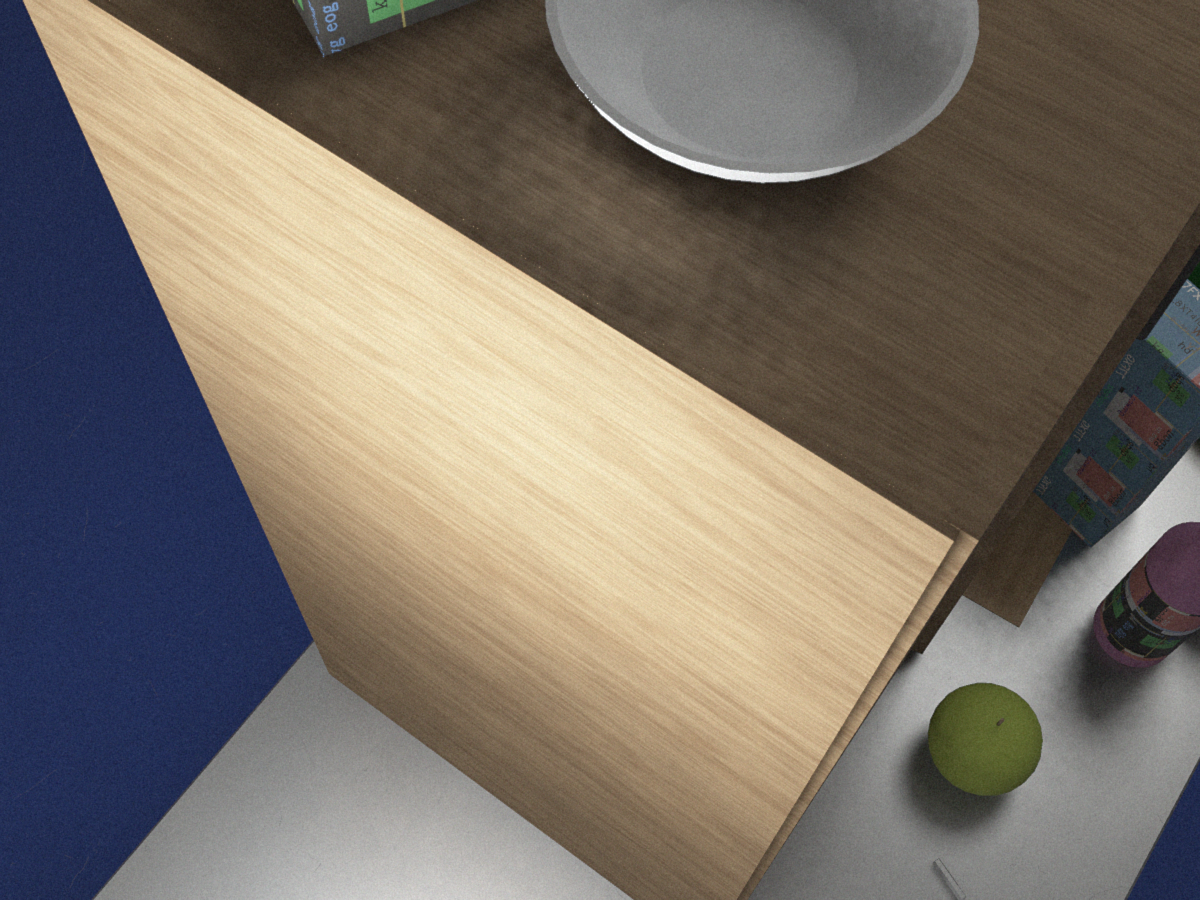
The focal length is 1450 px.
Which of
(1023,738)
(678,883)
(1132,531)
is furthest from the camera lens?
(1132,531)

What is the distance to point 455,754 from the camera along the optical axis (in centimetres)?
98.5

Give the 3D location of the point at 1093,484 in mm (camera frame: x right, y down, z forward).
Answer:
(361, 25, 1060)

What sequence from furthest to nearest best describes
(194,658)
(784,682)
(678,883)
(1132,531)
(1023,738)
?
(194,658)
(1132,531)
(1023,738)
(678,883)
(784,682)

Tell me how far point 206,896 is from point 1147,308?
712mm

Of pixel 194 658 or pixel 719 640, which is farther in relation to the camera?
pixel 194 658

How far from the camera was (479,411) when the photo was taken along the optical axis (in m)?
0.481

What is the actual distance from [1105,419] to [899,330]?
68.0 cm

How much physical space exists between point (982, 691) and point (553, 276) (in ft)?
2.297

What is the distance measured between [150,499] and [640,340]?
60.05 inches

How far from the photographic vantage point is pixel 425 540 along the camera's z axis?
636 millimetres

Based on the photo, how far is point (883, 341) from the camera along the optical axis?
0.379 meters

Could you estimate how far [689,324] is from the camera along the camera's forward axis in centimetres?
38.0

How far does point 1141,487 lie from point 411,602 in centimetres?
55.6

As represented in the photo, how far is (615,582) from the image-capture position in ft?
1.724

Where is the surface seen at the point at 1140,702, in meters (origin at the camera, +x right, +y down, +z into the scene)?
(0.395, 0.185, 1.059)

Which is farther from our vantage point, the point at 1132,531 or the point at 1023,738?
the point at 1132,531

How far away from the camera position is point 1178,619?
3.227 ft

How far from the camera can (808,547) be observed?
40.5 centimetres

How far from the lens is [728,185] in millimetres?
400

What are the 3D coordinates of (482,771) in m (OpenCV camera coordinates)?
(-0.079, 0.216, 0.971)

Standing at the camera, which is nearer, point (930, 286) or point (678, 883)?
point (930, 286)

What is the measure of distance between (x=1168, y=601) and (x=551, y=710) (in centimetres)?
47.5
